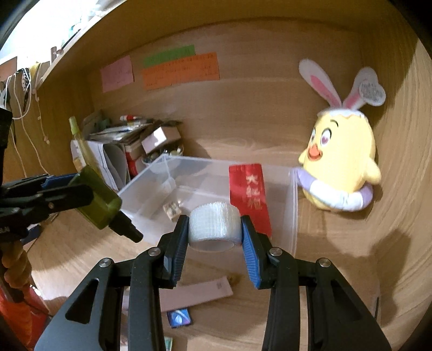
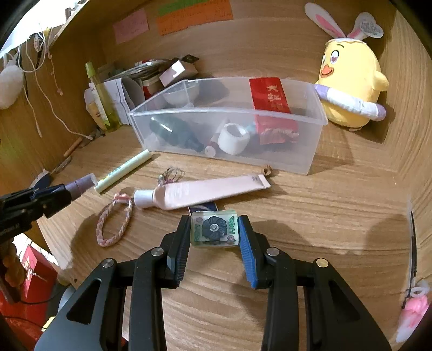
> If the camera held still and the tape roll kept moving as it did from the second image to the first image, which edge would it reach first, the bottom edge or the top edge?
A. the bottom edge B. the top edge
A.
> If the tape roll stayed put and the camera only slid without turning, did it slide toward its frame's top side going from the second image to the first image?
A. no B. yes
B.
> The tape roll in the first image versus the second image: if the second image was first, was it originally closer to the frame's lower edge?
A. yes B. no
B.
